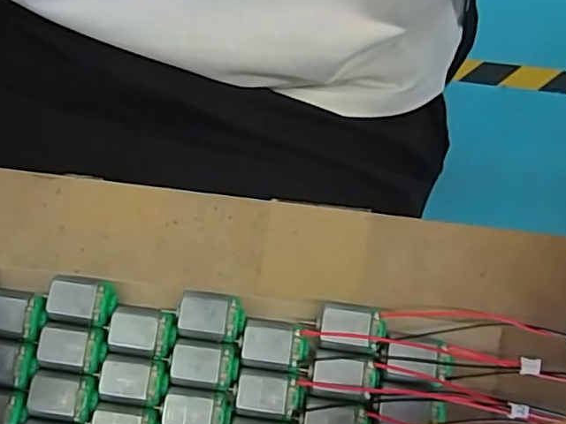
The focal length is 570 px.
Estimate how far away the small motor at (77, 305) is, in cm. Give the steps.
Endpoints: (46, 301), (118, 301)
Actual size ≈ 3.0 cm
Size in pixels = 118 − 46 = 72 px
Distance from the camera = focal length × actual size / size in pixels = 570 × 3.0 / 72 = 23.8 cm
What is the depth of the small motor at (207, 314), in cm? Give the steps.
Endpoints: (177, 317), (245, 317)
Actual size ≈ 2.8 cm
Size in pixels = 245 − 177 = 68 px
Distance from the camera = focal length × actual size / size in pixels = 570 × 2.8 / 68 = 23.5 cm
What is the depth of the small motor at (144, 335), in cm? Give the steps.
Endpoints: (107, 332), (174, 332)
Actual size ≈ 2.8 cm
Size in pixels = 174 − 107 = 67 px
Distance from the camera = focal length × actual size / size in pixels = 570 × 2.8 / 67 = 23.8 cm
